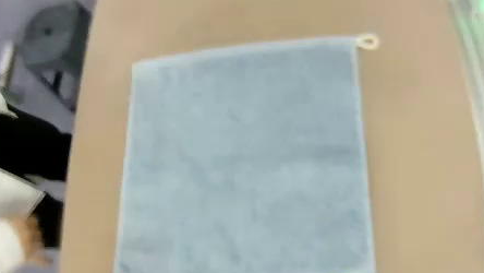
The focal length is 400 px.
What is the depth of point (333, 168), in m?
0.484
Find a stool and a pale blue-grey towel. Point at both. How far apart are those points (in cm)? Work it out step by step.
Stool: at (53, 42), depth ~ 133.0 cm
Pale blue-grey towel: at (245, 198), depth ~ 50.6 cm
Gap across the image ~ 81.9 cm
Depth gap = 133.0 - 50.6 = 82.4 cm
Total distance = sqrt(gap across the image**2 + depth gap**2) = sqrt(81.9**2 + 82.4**2) = 116.2 cm
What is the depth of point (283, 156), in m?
0.505
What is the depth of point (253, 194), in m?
0.505
